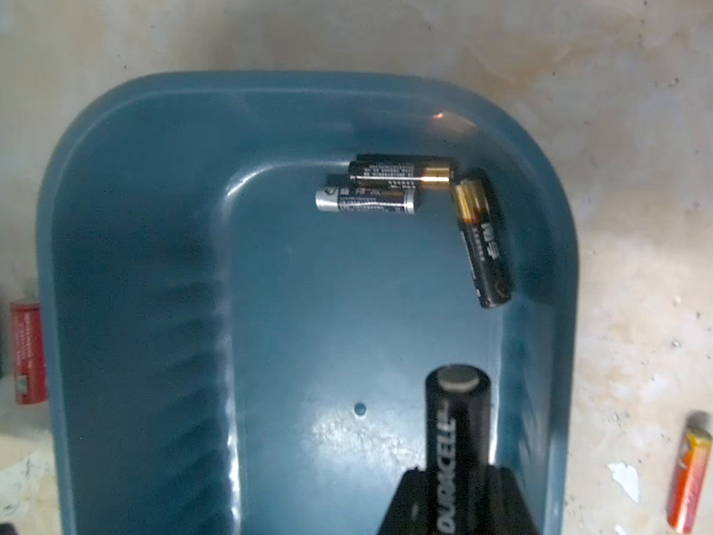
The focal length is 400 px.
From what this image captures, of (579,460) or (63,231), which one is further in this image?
(579,460)

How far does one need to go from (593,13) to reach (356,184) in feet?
0.38

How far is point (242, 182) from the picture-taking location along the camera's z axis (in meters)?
0.19

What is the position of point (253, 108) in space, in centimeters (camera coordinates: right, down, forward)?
(-3.0, -4.6, 13.2)

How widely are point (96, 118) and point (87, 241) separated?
3.8 cm

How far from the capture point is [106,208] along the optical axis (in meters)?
0.15

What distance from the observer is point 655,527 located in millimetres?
157

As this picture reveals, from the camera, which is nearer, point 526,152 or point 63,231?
point 526,152

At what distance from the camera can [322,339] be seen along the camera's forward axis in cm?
19.1

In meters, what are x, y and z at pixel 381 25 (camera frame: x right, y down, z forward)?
(0.012, -0.095, 0.168)

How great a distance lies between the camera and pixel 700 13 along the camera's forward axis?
130 millimetres

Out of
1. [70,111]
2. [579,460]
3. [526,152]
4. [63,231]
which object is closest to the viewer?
[526,152]

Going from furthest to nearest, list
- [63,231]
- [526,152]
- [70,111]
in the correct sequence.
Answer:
[70,111] → [63,231] → [526,152]

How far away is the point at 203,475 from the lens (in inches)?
7.95

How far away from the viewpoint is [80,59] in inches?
8.32

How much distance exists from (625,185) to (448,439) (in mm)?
133

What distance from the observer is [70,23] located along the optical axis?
0.690 ft

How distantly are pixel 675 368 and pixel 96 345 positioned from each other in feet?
0.74

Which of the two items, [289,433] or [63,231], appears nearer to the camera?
[63,231]

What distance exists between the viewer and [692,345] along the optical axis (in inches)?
5.68

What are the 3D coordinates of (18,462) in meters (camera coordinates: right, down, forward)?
(-0.176, 0.098, 0.255)

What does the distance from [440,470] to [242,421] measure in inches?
6.04
